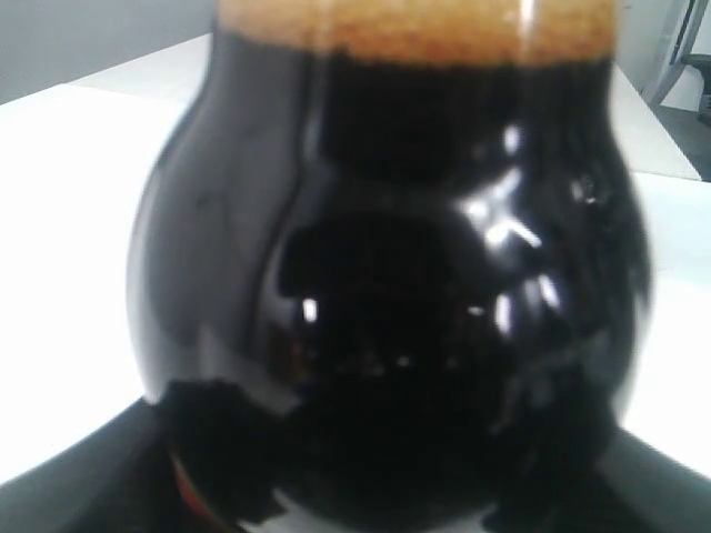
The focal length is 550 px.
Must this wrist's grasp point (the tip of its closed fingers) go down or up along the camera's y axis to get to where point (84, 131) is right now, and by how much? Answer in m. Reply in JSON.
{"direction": "up", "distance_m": 0.134}

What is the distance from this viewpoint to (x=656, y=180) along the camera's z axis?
0.476 meters

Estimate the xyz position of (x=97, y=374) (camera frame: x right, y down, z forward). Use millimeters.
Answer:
(-121, 62, 259)

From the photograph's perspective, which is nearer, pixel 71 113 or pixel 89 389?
pixel 89 389

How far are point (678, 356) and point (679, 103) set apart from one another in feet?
5.809

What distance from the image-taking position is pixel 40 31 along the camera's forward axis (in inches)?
39.43

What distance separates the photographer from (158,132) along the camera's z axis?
520mm

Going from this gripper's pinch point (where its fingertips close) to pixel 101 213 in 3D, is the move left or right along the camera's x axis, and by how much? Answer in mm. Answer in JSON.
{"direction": "left", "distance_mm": 177}

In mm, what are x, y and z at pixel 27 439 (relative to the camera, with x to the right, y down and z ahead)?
(-135, 82, 228)

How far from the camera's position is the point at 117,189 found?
415 mm

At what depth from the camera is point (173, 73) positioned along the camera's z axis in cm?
70.0

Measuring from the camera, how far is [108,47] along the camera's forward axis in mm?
1169

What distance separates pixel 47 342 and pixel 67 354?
0.015m

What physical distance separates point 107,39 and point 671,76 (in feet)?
5.464

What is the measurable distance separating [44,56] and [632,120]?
0.991 meters

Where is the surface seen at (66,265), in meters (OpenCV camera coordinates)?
(-0.171, 0.014, 0.328)

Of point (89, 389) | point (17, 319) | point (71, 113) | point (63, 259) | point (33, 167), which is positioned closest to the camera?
point (89, 389)

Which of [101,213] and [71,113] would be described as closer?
[101,213]

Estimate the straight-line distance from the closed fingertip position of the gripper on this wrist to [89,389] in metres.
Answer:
0.184

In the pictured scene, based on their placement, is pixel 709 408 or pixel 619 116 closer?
pixel 709 408

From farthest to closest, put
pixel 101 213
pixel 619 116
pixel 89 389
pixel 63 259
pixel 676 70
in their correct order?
pixel 676 70 > pixel 619 116 > pixel 101 213 > pixel 63 259 > pixel 89 389

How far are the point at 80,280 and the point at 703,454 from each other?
328mm

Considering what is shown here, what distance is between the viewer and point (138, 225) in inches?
14.69

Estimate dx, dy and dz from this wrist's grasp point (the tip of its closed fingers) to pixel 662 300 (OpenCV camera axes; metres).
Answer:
(0.187, 0.004, 0.217)

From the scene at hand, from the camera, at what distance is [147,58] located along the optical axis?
2.513 feet

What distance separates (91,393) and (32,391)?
0.026m

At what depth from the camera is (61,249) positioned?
34.3cm
